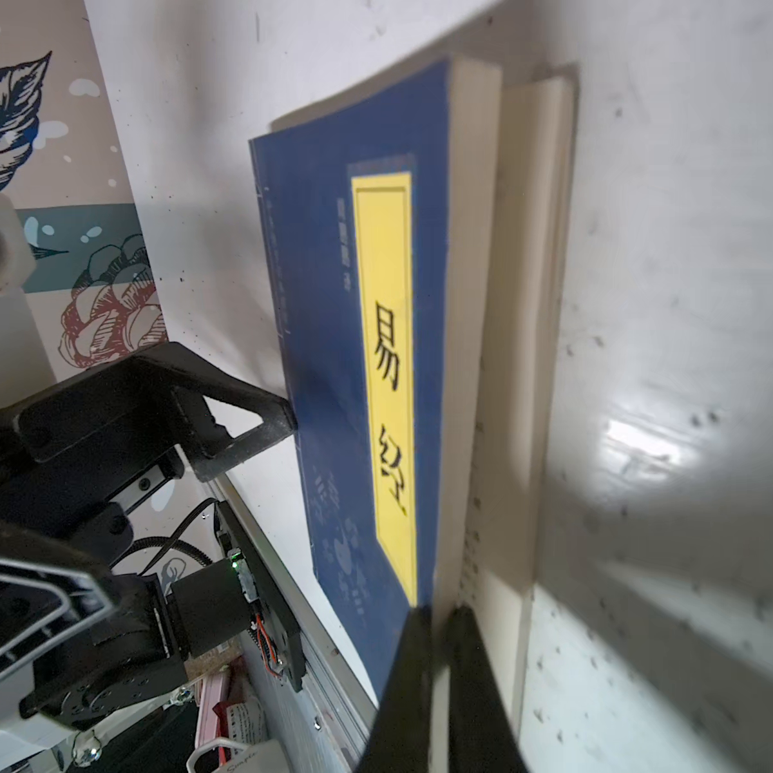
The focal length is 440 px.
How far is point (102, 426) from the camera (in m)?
0.185
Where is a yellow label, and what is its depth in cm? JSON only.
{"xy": [380, 191], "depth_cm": 8.5}
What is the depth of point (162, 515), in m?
0.642
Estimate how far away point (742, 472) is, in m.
0.061
